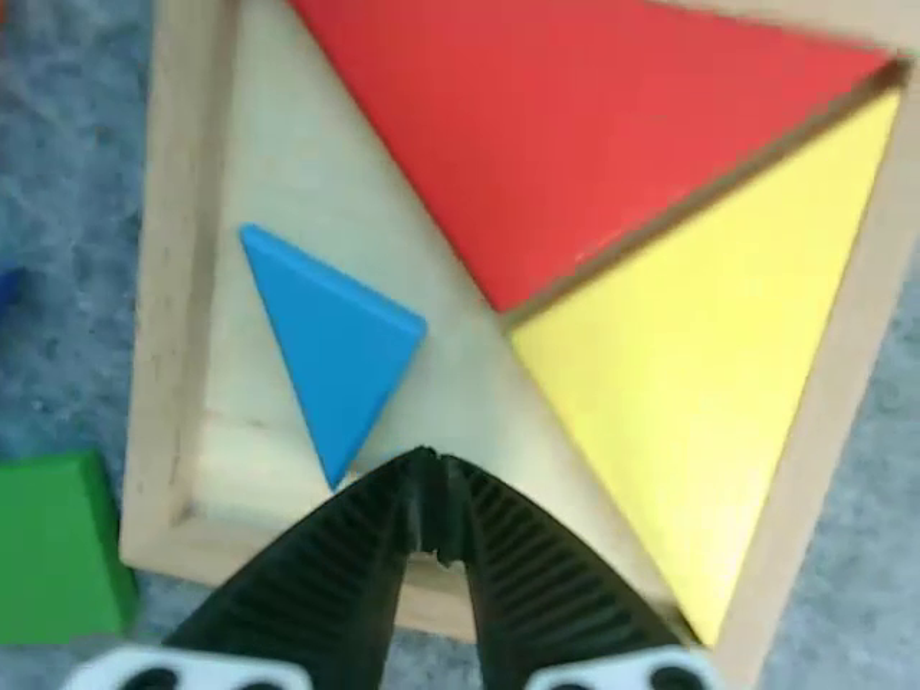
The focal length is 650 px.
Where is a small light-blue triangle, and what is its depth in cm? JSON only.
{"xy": [350, 341], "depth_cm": 10.6}
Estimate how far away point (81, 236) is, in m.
0.115
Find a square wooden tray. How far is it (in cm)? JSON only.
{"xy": [219, 477], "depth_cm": 12.2}
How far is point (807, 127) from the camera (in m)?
0.097
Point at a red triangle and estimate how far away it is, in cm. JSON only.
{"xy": [548, 122], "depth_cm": 9.7}
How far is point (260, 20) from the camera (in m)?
0.102
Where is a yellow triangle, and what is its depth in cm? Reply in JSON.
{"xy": [672, 365], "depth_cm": 10.4}
